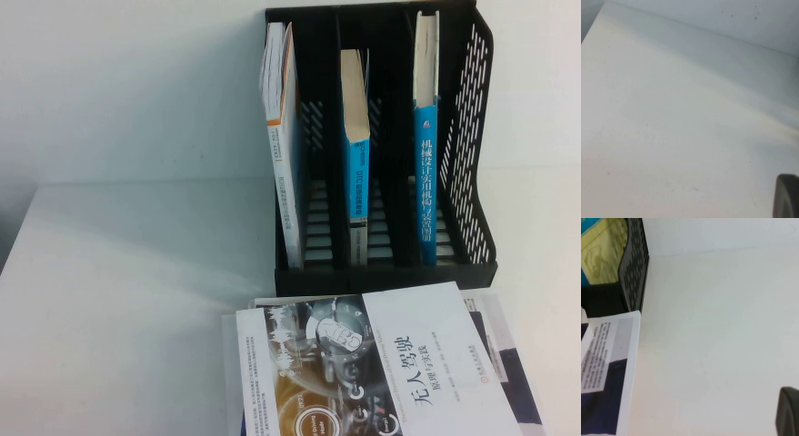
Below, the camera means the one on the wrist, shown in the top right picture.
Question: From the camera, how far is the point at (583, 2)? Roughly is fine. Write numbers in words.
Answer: fifty-five centimetres

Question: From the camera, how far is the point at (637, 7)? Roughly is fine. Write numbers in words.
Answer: fifty-six centimetres

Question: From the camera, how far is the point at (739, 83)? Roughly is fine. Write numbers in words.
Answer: forty-eight centimetres

